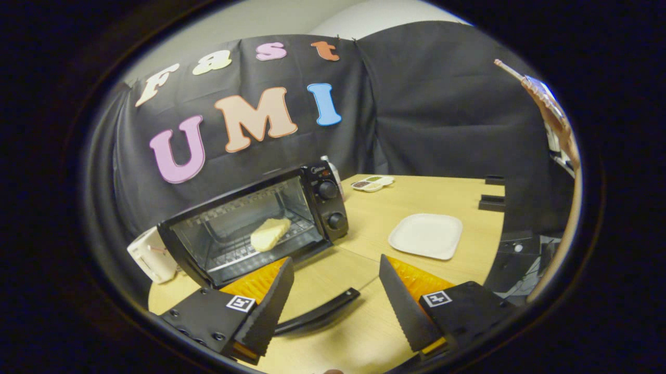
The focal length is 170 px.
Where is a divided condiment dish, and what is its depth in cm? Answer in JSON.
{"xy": [372, 183], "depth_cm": 67.4}
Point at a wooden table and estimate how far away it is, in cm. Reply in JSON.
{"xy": [416, 197], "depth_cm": 47.1}
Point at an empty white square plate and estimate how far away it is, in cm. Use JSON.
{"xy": [426, 235], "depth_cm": 28.7}
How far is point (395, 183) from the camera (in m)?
0.64
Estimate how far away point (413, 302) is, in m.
0.07
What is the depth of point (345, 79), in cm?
83.9
